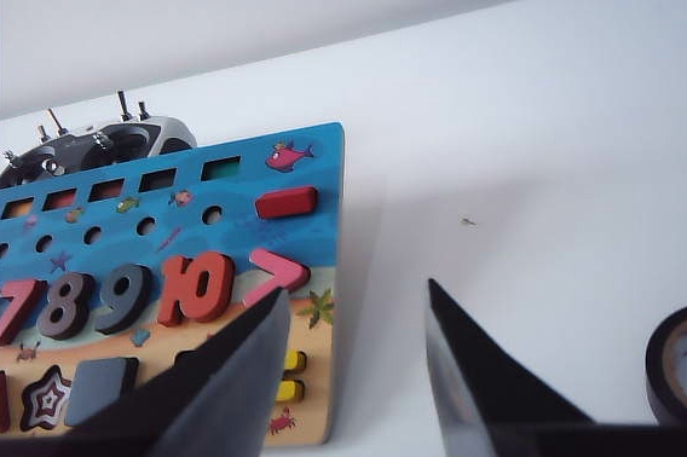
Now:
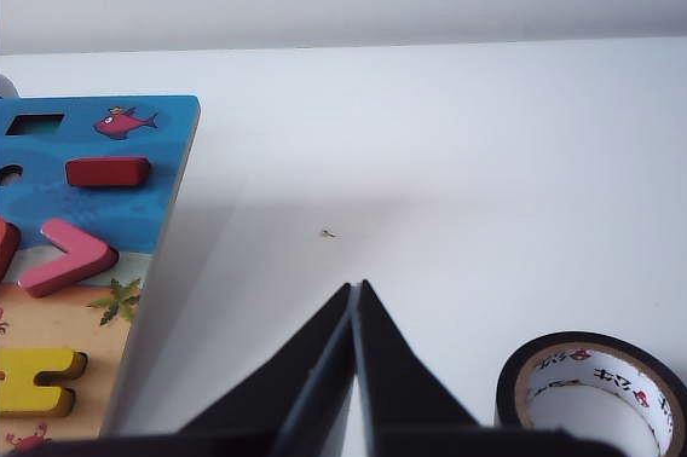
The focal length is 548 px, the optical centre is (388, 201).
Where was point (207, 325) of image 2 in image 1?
[385, 316]
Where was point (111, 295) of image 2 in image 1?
[312, 304]
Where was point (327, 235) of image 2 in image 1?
[468, 223]
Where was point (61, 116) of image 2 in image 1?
[238, 158]
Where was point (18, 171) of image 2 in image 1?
[218, 210]
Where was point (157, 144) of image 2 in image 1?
[318, 171]
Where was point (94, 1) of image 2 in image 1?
[222, 23]
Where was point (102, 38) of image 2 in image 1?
[233, 54]
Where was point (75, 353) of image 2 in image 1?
[297, 353]
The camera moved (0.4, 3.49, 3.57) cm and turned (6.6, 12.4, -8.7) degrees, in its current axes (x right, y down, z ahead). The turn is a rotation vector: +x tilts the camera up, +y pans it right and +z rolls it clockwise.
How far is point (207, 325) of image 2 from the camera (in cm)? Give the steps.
In image 1: (385, 316)
Lens distortion: small
Corrected for the turn = (385, 316) rotated by (-6.6, -12.4, 8.7) degrees = (239, 377)
Disparity in y = 377 - 325 = 52 px
Pixels from centre = 377 - 201 = 176 px
Depth = (focal length * move down - pixels from centre * move ahead) / disparity = (548 * 3.49 - 176 * 3.57) / 52 = (1912.52 - 628.32) / 52 = 1284.2 / 52 = 24.7 cm
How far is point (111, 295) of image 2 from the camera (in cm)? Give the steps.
In image 1: (312, 304)
Lens distortion: small
Corrected for the turn = (312, 304) rotated by (-6.6, -12.4, 8.7) degrees = (160, 356)
Disparity in y = 356 - 295 = 61 px
Pixels from centre = 356 - 201 = 155 px
Depth = (focal length * move down - pixels from centre * move ahead) / disparity = (548 * 3.49 - 155 * 3.57) / 61 = (1912.52 - 553.35) / 61 = 1359.17 / 61 = 22.3 cm
